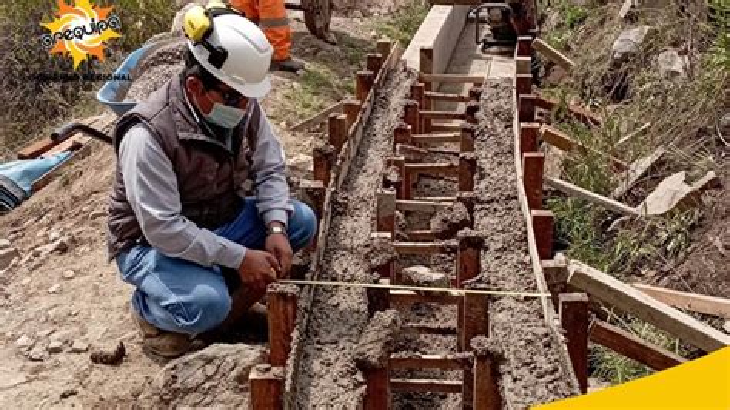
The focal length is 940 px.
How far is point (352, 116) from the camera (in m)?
5.477
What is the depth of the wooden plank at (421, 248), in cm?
427.3
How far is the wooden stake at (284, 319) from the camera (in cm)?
325.2
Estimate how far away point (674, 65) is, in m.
6.512
